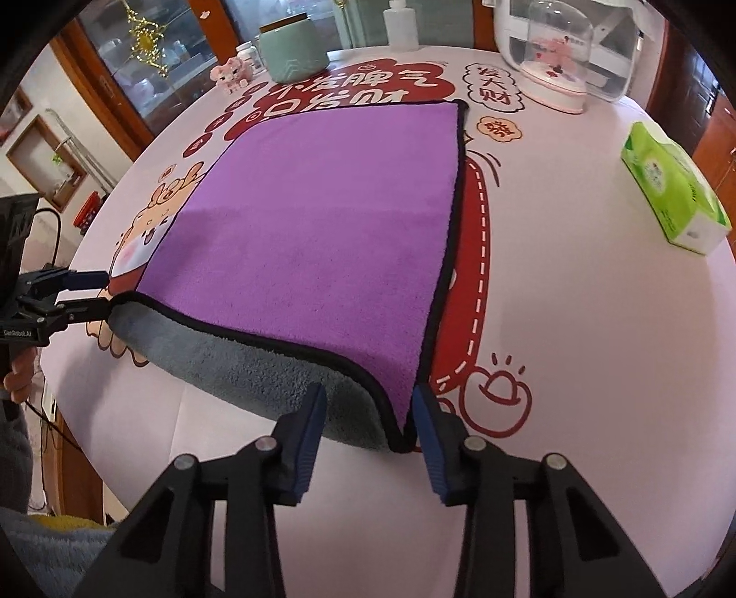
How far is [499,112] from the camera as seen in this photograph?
240 millimetres

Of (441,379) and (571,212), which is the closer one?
(441,379)

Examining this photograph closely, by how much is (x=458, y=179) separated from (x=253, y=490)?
232 mm

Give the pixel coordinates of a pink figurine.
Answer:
(232, 73)

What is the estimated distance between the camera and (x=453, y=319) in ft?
0.53

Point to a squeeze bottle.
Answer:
(401, 22)

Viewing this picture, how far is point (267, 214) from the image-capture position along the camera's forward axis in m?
0.22

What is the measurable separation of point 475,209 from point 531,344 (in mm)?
106

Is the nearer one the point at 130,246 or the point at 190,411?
the point at 190,411

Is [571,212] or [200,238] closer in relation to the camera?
[571,212]

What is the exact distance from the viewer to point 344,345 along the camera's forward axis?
0.530 ft

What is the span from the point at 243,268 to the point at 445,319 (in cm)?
15.0

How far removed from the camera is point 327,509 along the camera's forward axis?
5.14 inches

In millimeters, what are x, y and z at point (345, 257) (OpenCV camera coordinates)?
(-15, -39, 185)

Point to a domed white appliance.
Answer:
[556, 60]

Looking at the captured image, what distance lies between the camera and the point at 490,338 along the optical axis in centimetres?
15.2

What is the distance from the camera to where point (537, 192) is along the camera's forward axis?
18.6cm

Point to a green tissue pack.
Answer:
(672, 192)

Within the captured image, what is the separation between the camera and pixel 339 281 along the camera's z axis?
0.18 m

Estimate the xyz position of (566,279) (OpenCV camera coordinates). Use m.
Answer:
(0.134, -0.025, 0.156)

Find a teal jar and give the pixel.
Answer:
(291,49)

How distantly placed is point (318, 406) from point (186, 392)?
0.13 metres
